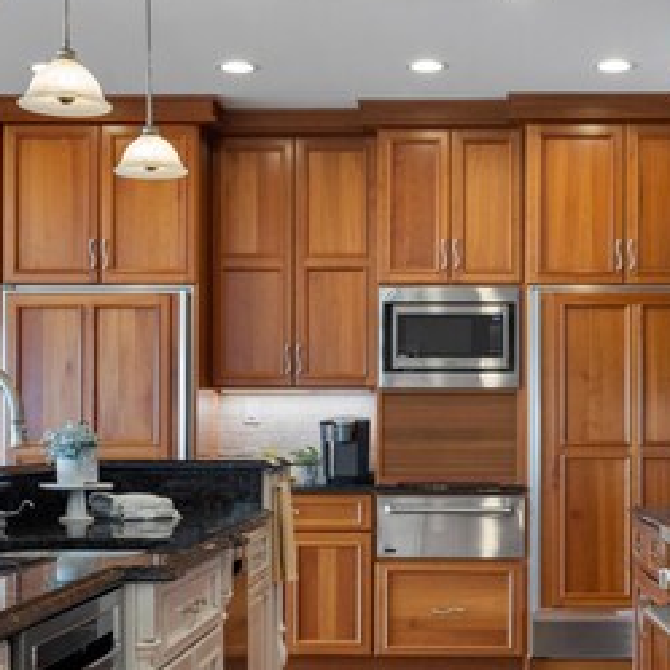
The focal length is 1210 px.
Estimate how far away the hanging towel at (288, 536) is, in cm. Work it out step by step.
Edges: (283, 476), (290, 584)
True span ≈ 37.2 cm
Span in the image = √((290 - 283)² + (584 - 476)²) = 108 px
Distance from the camera = focal length · true span / span in the image = 1210 · 37.2 / 108 = 416.8 cm
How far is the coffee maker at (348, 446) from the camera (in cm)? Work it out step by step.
Edges: (345, 415), (344, 485)
True span ≈ 34.0 cm
Span in the image = √((345 - 344)² + (485 - 415)²) = 70 px
Distance from the camera = focal length · true span / span in the image = 1210 · 34.0 / 70 = 587.7 cm
